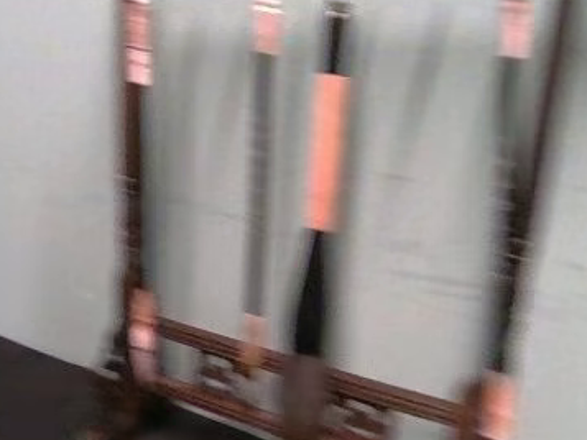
### Note to self: check how much farther point x=402, y=219 is from the camera than point x=497, y=347.
78 mm

### Which is the closer of the two, point x=573, y=256 or point x=231, y=306?
Point x=573, y=256

### Would you say point x=53, y=339 or point x=439, y=50 is farther from the camera?
Point x=53, y=339

### Find the distance between point x=33, y=421 and the camera.
492 mm

### How far is point x=573, y=256 from point x=497, y=347?
74 mm

